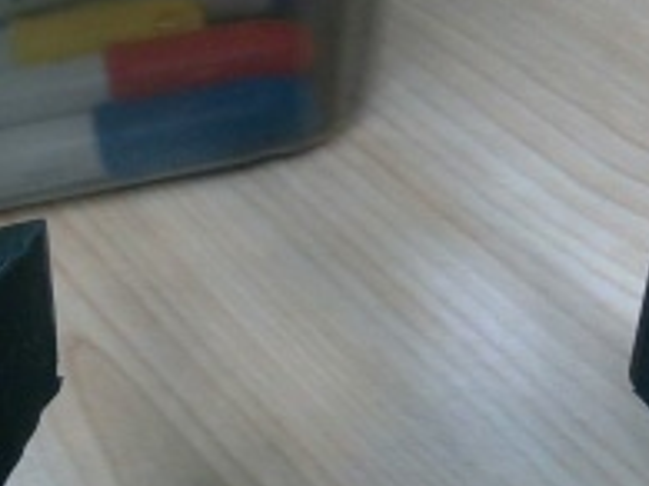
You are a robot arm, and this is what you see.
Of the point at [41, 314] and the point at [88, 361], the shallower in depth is the point at [41, 314].
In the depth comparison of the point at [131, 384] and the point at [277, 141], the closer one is the point at [131, 384].
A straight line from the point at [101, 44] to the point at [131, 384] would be 79 mm long.
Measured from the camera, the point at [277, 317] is 146 mm away.
